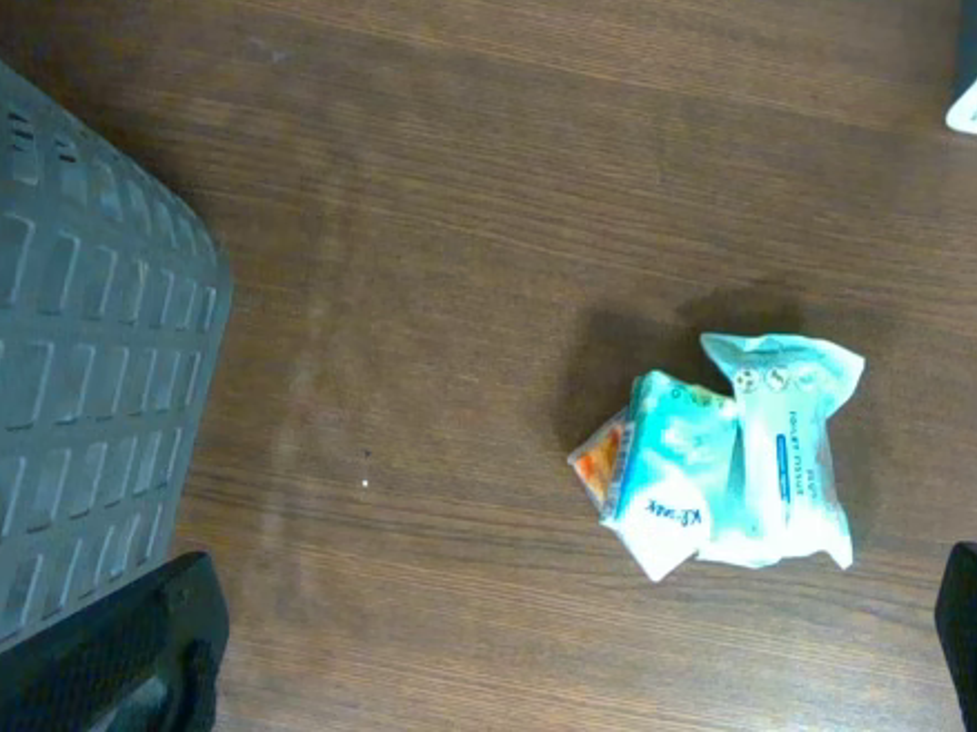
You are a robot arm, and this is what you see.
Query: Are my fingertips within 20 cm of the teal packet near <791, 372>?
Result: No.
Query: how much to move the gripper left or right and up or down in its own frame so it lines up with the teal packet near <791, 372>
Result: 10.0 cm right, then 10.1 cm down.
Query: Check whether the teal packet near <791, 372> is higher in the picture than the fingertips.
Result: Yes.
